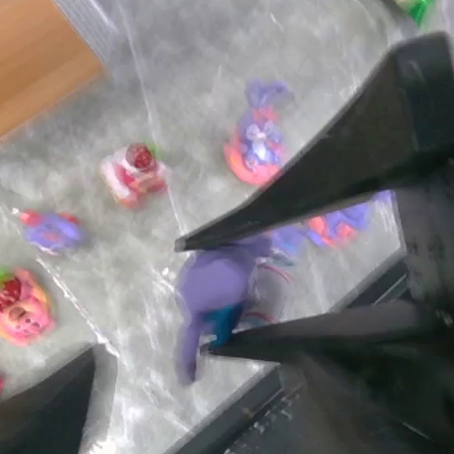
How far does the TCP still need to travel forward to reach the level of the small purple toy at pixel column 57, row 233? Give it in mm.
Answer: around 215 mm
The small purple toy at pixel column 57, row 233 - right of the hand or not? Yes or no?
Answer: no
